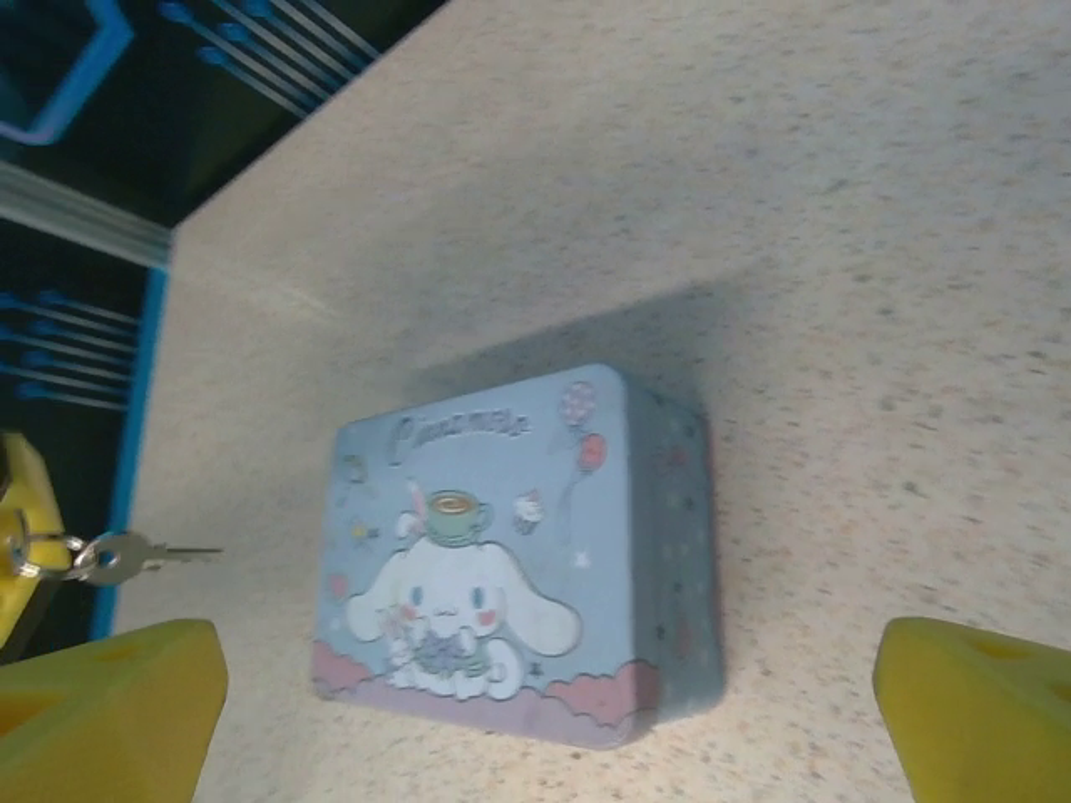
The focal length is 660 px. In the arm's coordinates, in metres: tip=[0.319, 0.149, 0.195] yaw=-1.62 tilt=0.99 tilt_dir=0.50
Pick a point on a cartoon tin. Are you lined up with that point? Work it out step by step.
Cartoon tin: pixel (502, 554)
Spot straight below the gripper: (876, 639)
Offset right in the picture ≈ -0.107 m
Offset up in the picture ≈ 0.031 m
Picture right, in the arm's axes = (cos(yaw), sin(yaw)) = (cos(-1.62), sin(-1.62)) = (-0.049, -0.999)
Picture up, in the arm's axes = (-sin(yaw), cos(yaw)) = (0.999, -0.049)
Move = offset right · picture right + offset up · picture up = -0.107 · (-0.049, -0.999) + 0.031 · (0.999, -0.049) = (0.036, 0.105) m
Target = tip + move = (0.319, 0.149) + (0.036, 0.105) = (0.355, 0.254) m
Distance to move = √(0.036² + 0.105²) = 0.111 m
Lined up (within 0.02 m)? 0.111 ≥ 0.02, so no
